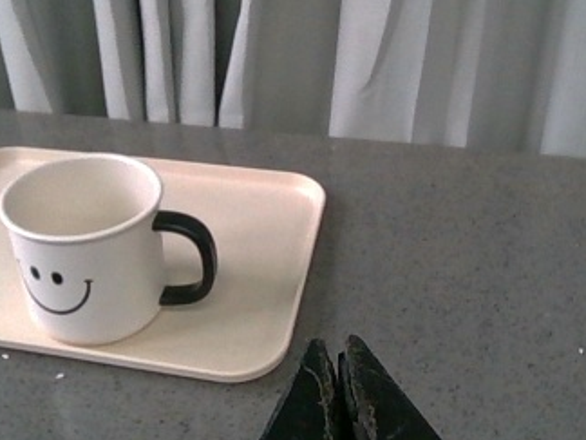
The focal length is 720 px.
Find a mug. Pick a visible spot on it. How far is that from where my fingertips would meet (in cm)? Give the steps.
Where the fingertips would meet: pixel (333, 358), depth ≈ 10.0 cm
Mug: pixel (82, 292), depth ≈ 40.9 cm
Ahead = object depth − fingertip depth = 40.9 − 10.0 = 30.9 cm
Right of the fingertips ≈ -11.9 cm
Down from the fingertips ≈ 3.2 cm
Straight-line distance = √(ahead² + right² + down²) = √(30.9² + (-11.9)² + 3.2²) = 33.3 cm
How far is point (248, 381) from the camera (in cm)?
42.0
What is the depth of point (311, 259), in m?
0.518
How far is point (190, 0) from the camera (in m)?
0.624
